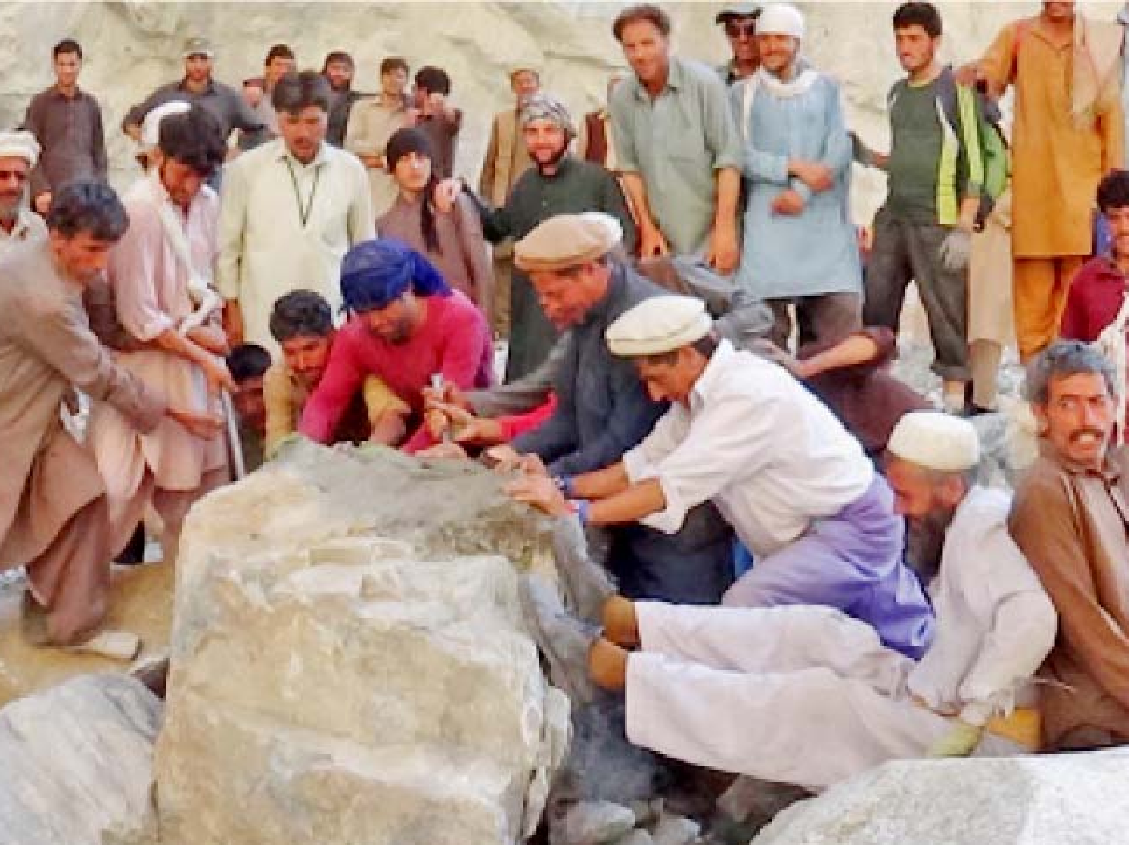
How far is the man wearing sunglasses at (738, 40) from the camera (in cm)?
808.6
